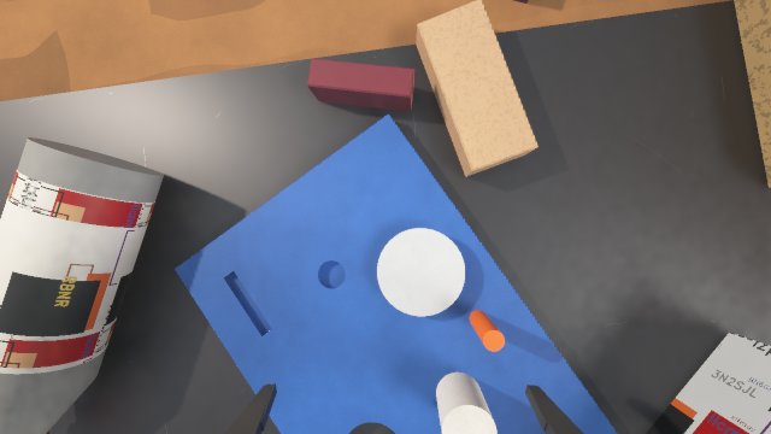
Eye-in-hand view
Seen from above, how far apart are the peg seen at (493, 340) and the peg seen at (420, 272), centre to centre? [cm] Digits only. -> 4
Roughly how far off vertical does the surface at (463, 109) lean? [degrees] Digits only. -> 90
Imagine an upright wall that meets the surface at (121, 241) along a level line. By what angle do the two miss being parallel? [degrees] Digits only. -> 6
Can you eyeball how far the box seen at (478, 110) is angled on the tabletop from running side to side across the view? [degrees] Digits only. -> 70
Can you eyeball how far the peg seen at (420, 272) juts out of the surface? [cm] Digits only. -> 1
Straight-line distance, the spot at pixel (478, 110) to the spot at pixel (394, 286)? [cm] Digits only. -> 10
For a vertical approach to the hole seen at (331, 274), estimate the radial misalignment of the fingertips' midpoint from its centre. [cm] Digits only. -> 5
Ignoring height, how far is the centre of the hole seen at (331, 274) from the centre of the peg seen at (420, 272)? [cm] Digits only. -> 5
